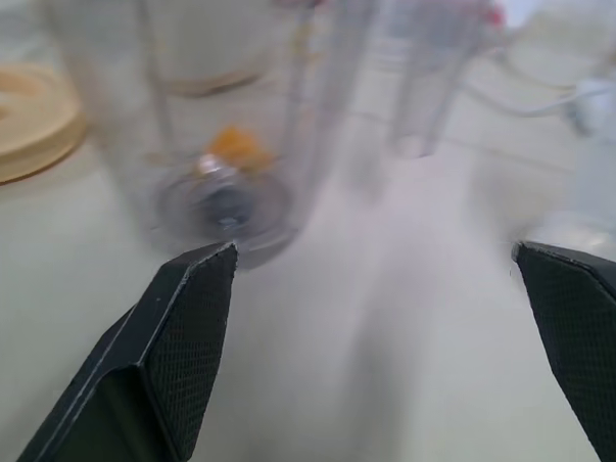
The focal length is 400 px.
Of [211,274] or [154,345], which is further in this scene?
[211,274]

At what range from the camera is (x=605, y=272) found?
7.2cm

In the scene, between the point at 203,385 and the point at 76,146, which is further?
the point at 76,146

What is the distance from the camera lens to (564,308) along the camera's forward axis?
3.16 inches

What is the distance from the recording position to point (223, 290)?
0.091 meters

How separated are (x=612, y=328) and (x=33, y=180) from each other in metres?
0.283

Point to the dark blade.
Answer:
(225, 204)

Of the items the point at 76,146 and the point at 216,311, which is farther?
the point at 76,146

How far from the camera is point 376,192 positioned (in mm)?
272

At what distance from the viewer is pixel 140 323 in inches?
2.48

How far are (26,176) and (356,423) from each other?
23.7 cm

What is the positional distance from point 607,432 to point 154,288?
3.23 inches

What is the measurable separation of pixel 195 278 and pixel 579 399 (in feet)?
0.251

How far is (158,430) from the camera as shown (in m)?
0.061

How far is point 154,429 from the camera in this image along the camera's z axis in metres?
0.061

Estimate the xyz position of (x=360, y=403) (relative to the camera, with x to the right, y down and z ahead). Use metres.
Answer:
(0.021, 0.070, 0.164)

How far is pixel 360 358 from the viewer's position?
17.8 centimetres

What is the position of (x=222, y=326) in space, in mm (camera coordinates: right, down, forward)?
(-19, 21, 88)
